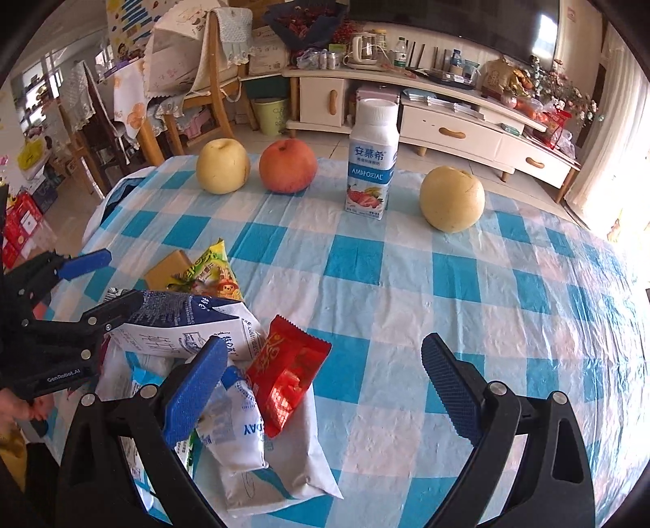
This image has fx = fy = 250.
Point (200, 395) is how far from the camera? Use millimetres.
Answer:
80mm
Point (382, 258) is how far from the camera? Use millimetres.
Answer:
260mm
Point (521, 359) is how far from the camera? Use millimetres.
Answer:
182mm
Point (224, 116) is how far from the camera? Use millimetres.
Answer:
1111mm
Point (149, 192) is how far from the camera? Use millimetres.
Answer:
359mm
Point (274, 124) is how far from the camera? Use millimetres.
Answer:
1353mm
